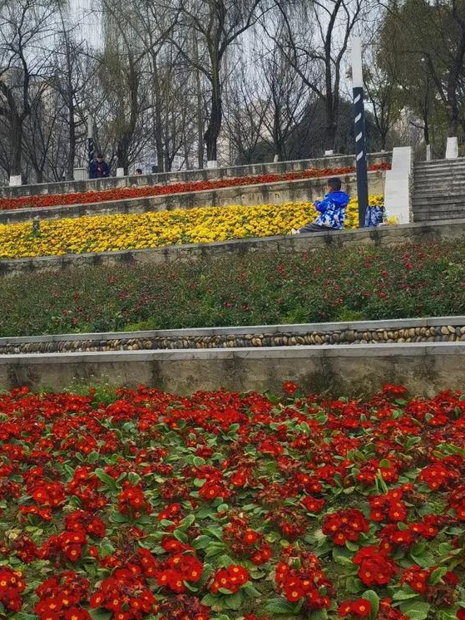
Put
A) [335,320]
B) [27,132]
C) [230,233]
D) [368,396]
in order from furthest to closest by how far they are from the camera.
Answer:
[27,132]
[230,233]
[335,320]
[368,396]

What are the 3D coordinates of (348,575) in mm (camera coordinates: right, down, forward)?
(456, 1053, 3591)

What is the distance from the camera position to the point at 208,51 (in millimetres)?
30999

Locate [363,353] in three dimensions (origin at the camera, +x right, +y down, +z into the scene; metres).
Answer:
(0.91, 0.29, 6.17)

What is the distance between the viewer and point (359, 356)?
20.3ft

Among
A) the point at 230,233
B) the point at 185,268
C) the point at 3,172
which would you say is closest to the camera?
the point at 185,268

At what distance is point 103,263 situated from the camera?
13.6 metres

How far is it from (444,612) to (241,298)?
6.68m

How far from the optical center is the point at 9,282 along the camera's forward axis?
13375mm

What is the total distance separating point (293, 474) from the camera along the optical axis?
179 inches

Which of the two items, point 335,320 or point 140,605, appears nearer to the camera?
point 140,605

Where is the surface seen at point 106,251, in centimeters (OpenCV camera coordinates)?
(-224, -106, 1503)

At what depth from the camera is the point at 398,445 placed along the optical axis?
489 centimetres

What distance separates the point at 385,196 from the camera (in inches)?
635

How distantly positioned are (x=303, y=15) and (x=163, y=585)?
30.7 meters

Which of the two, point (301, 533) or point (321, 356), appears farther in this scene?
point (321, 356)

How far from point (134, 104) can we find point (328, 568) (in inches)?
1155

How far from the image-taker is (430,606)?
3.31 m

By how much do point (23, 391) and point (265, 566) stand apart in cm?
380

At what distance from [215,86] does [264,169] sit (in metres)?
5.63

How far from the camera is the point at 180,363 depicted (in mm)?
6814

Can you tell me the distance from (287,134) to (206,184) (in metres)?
21.4

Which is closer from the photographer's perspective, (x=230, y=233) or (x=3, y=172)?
(x=230, y=233)
